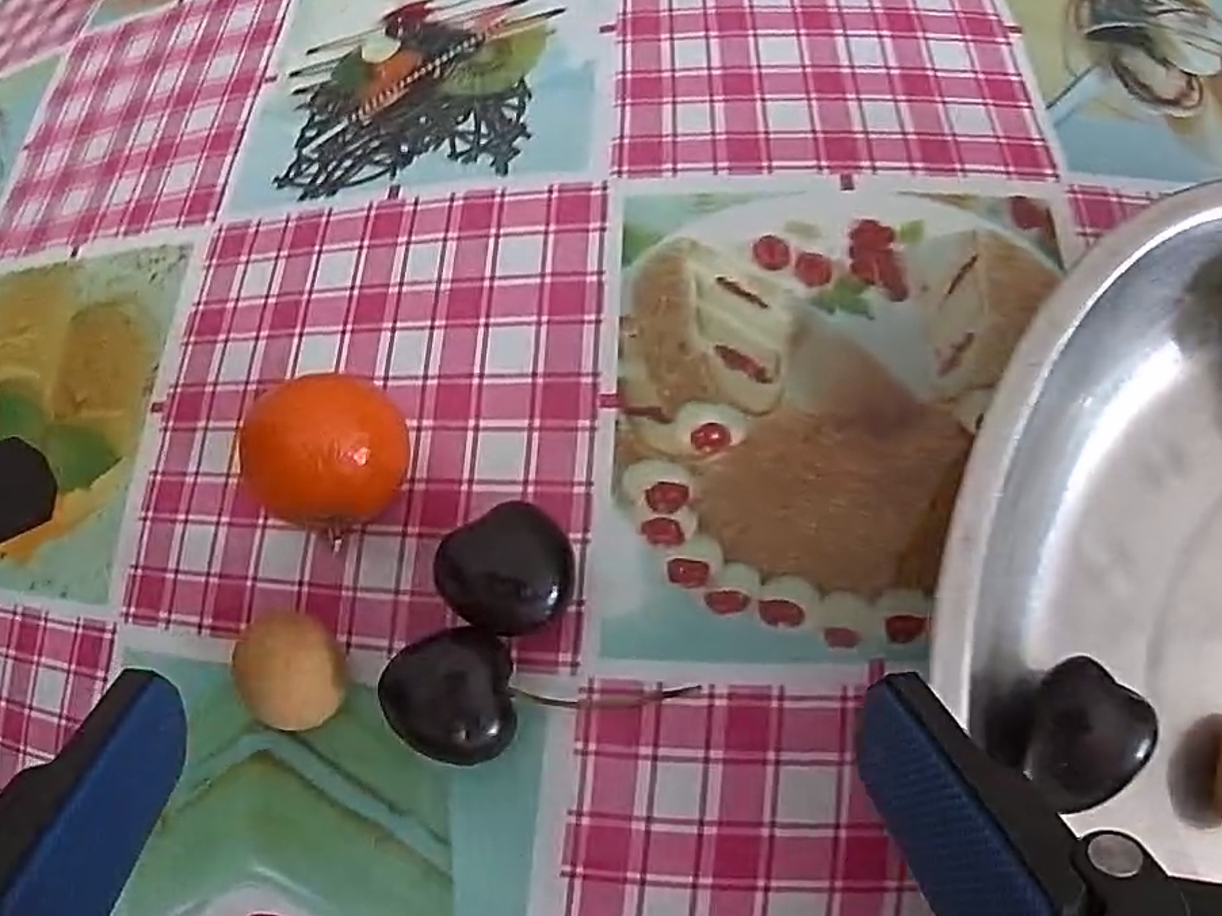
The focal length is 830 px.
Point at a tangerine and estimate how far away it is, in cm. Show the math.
Position in the image: (325, 446)
Edge pixels: (246, 412), (398, 488)
Size in pixels = √((398 − 246)² + (488 − 412)²) = 170 px
True size ≈ 3.6 cm
Distance from the camera = focal length × true size / size in pixels = 830 × 3.6 / 170 = 17.6 cm
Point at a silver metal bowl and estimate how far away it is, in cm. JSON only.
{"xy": [1161, 514], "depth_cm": 14.2}
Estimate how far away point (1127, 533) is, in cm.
14.3
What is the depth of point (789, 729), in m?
0.151
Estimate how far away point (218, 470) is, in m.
0.207
